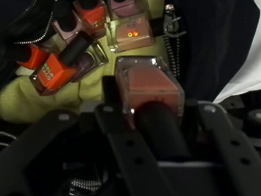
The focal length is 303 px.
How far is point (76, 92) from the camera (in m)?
0.34
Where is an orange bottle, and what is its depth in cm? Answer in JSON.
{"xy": [52, 73], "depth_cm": 29.7}
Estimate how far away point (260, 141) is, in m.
0.12
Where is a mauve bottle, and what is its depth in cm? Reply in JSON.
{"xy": [126, 5], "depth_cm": 27.3}
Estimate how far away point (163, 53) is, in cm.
30.3
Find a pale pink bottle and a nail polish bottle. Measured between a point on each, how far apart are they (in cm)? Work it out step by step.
Pale pink bottle: pixel (70, 27), depth ≈ 28.7 cm
Nail polish bottle: pixel (153, 83), depth ≈ 14.0 cm
Gap in the image plane ≈ 6.0 cm
Depth gap = 28.7 - 14.0 = 14.7 cm
Distance = √(gap in the image plane² + depth gap²) = √(6.0² + 14.7²) = 15.9 cm
